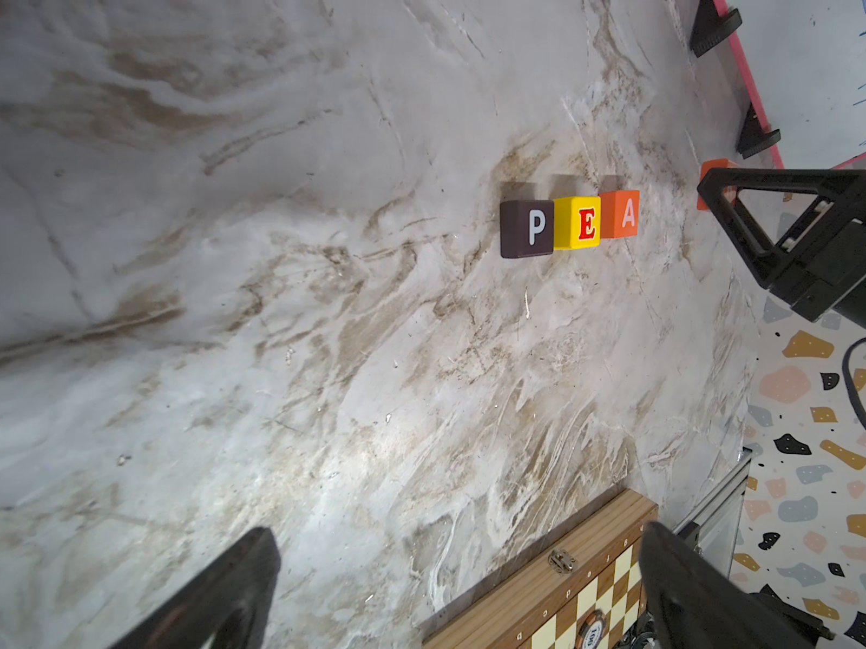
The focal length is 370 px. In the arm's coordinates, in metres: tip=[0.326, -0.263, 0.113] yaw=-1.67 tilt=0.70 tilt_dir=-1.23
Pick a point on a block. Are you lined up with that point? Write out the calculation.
Block: at (527, 217)
Going straight down, the gripper lands at: (332, 417)
Gap right in the image ~ 0.108 m
Gap up in the image ~ 0.089 m
Image right, in the arm's axes = (cos(yaw), sin(yaw)) = (cos(-1.67), sin(-1.67)) = (-0.099, -0.995)
Image up, in the arm's axes = (-sin(yaw), cos(yaw)) = (0.995, -0.099)
Move = gap right * image right + gap up * image up = 0.108 * (-0.099, -0.995) + 0.089 * (0.995, -0.099) = (0.078, -0.116) m
Goal = tip + move = (0.326, -0.263) + (0.078, -0.116) = (0.404, -0.379) m
Length of the move = sqrt(0.078**2 + (-0.116)**2) = 0.140 m
Lined up (within 0.02 m)? 0.140 >= 0.02, so no
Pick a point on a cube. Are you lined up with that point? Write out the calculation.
Cube: at (621, 204)
Going straight down, the gripper lands at: (332, 417)
Gap right in the image ~ 0.198 m
Gap up in the image ~ 0.102 m
Image right, in the arm's axes = (cos(yaw), sin(yaw)) = (cos(-1.67), sin(-1.67)) = (-0.099, -0.995)
Image up, in the arm's axes = (-sin(yaw), cos(yaw)) = (0.995, -0.099)
Move = gap right * image right + gap up * image up = 0.198 * (-0.099, -0.995) + 0.102 * (0.995, -0.099) = (0.082, -0.207) m
Goal = tip + move = (0.326, -0.263) + (0.082, -0.207) = (0.408, -0.470) m
Length of the move = sqrt(0.082**2 + (-0.207)**2) = 0.223 m
Lined up (within 0.02 m)? 0.223 >= 0.02, so no
